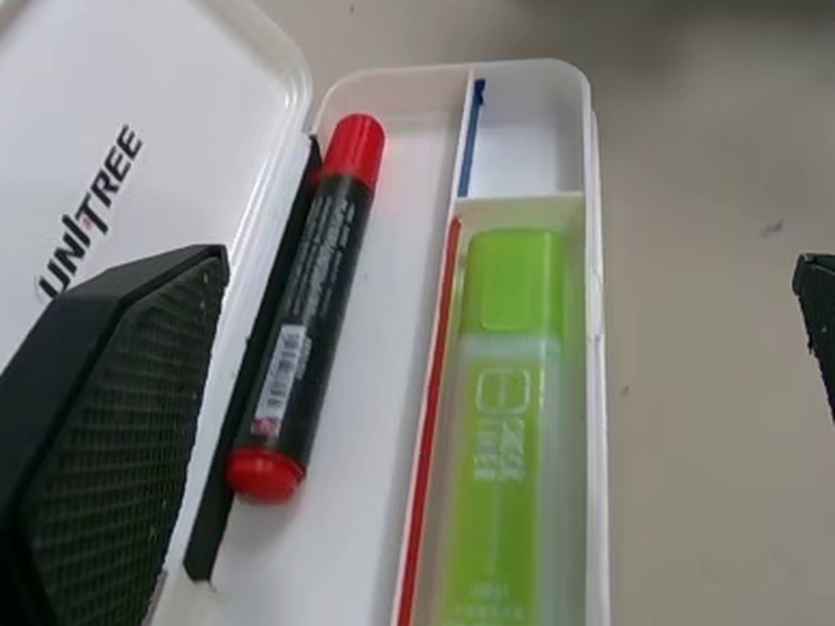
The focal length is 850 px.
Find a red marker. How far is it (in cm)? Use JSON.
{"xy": [269, 455], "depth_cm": 18.5}
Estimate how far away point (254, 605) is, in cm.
17.2
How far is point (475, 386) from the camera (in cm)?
19.6
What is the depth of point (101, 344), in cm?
7.0
